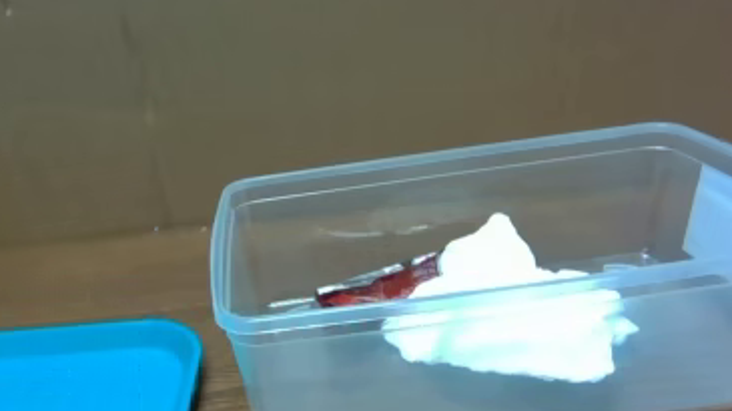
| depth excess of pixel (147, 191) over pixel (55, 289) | 0.081 m |
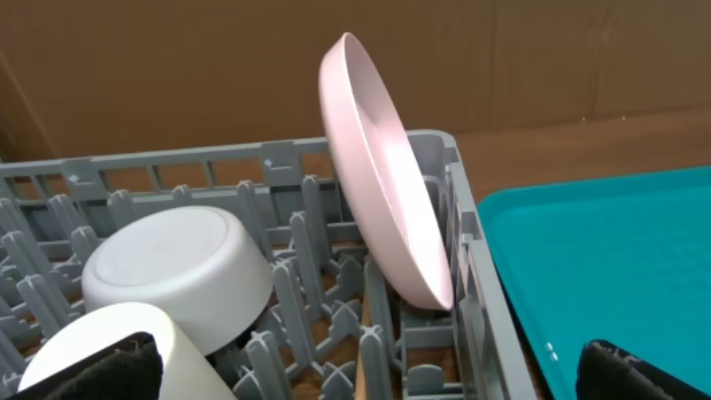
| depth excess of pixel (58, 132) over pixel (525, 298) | 0.290 m |
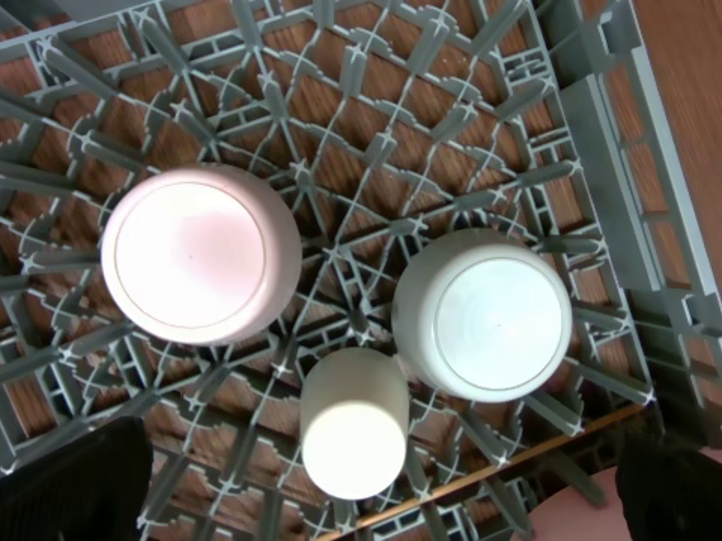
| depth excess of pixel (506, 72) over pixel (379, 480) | 0.094 m |
